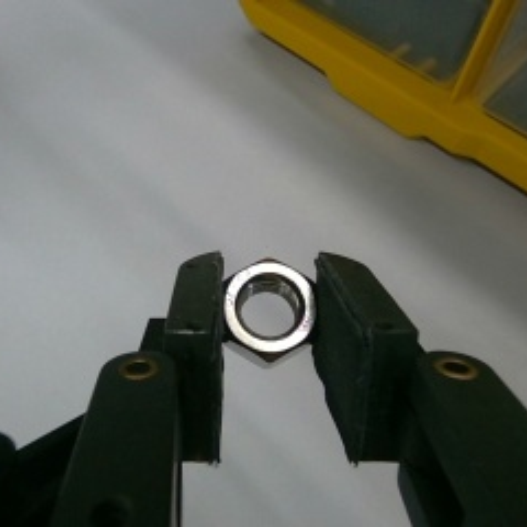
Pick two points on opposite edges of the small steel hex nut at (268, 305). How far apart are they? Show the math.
True size ~ 1.8 cm
Endpoints: (249, 266), (291, 351)
Size in the image = sqrt((291 - 249)**2 + (351 - 266)**2) = 95 px
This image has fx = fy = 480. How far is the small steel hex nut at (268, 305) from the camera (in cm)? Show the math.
Distance = focal length * true size / size in the image = 480 * 1.8 / 95 = 9.1 cm
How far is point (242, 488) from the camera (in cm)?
16.4
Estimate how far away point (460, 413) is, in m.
0.06
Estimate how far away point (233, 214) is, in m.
0.22
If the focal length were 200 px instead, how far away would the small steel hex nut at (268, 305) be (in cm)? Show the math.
Distance = focal length * true size / size in the image = 200 * 1.8 / 95 = 3.8 cm
